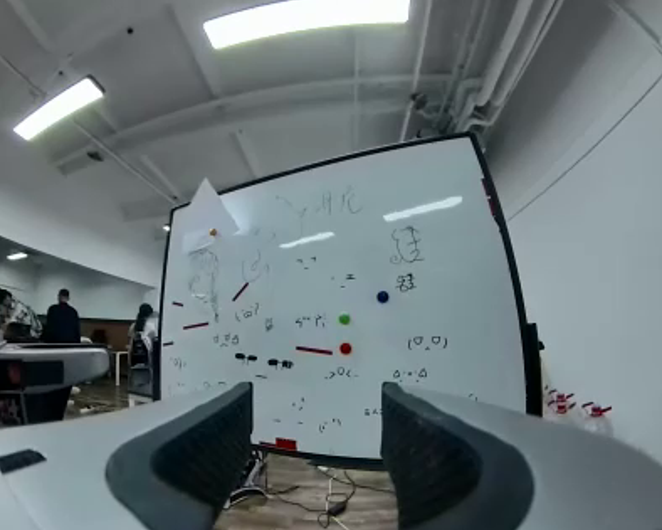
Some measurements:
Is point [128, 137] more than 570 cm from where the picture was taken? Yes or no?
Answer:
No
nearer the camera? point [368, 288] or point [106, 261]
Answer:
point [368, 288]
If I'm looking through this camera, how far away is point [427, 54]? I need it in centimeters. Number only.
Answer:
187
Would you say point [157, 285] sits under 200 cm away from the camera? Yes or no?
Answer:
No
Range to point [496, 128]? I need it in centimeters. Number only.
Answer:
241
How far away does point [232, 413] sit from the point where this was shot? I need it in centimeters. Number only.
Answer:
8
